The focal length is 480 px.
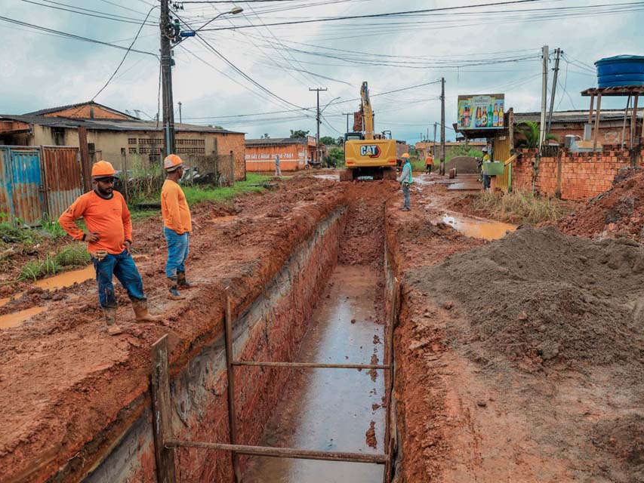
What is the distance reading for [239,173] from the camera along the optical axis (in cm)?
2930

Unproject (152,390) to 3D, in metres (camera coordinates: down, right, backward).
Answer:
(1.36, -1.55, -4.48)

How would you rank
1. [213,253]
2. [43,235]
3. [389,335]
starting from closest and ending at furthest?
[389,335]
[213,253]
[43,235]

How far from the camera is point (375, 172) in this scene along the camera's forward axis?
76.1 ft

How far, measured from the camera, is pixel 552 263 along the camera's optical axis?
6584 millimetres

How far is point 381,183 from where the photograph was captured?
2146 cm

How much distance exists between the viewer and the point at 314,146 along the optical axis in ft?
162

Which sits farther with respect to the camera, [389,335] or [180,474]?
[389,335]

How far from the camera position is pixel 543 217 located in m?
13.2

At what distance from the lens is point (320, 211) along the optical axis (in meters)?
14.1

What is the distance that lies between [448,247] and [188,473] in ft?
21.0

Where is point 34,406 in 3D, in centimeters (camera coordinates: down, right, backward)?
(117, -205, -351)

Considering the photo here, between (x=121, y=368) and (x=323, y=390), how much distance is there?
5.21 metres

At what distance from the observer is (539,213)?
43.5 ft

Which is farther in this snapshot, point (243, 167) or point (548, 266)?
point (243, 167)

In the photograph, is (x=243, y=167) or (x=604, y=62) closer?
(x=604, y=62)

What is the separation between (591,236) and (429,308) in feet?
16.1

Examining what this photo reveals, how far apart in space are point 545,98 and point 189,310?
16835 mm

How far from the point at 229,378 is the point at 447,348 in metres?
2.93

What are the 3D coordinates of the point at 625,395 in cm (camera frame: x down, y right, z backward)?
(112, 220, -343)

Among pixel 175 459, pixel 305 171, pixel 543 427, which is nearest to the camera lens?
pixel 543 427

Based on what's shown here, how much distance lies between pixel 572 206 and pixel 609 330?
11.3 metres

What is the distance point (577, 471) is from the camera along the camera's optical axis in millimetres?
2683
